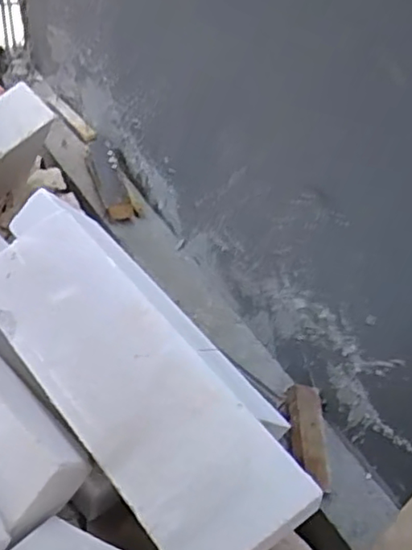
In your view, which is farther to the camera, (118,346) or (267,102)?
(267,102)

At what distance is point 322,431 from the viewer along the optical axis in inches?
41.38

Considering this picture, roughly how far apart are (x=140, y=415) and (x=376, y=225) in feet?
1.369

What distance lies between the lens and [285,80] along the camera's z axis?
0.963 metres

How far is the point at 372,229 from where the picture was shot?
90.4cm

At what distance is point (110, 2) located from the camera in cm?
139.8

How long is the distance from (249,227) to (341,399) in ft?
1.154

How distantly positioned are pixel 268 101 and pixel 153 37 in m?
0.368

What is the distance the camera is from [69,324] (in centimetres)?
90.7

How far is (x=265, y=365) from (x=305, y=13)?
1.937ft

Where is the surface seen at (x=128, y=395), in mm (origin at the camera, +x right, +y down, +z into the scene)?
(-106, 165, 810)

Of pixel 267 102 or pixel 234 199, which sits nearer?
pixel 267 102

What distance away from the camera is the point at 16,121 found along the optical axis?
1.296 m

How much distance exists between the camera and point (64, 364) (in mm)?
851

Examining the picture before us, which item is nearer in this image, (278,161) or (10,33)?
(278,161)

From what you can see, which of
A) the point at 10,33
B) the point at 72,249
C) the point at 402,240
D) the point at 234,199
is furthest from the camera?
the point at 10,33

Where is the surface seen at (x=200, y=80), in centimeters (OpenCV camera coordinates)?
(-1.5, -33.0, 116.5)

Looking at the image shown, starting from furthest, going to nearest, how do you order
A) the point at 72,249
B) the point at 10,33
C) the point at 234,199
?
the point at 10,33
the point at 234,199
the point at 72,249

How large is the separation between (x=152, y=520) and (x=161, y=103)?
87.6 centimetres

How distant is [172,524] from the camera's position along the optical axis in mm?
704

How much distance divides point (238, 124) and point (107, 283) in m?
0.373

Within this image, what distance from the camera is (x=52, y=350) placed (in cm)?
86.9

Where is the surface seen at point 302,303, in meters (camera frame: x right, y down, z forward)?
(0.162, 0.056, 1.074)
